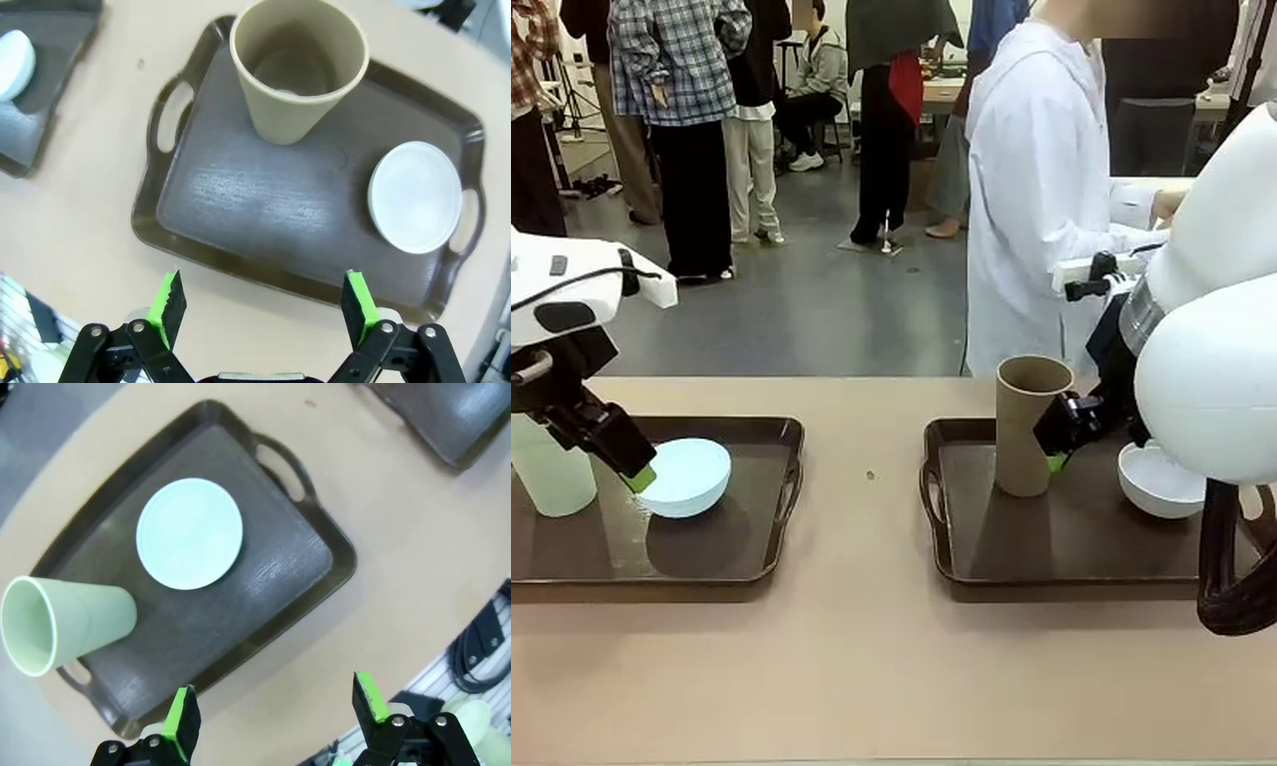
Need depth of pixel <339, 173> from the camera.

About 32.0 cm.

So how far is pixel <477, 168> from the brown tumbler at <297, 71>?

That's roughly 26.6 cm.

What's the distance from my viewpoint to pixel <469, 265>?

Roughly 32.3 cm from the viewpoint.

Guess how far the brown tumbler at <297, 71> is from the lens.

Looks like 32.1 cm.

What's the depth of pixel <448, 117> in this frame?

32.1 cm or so.

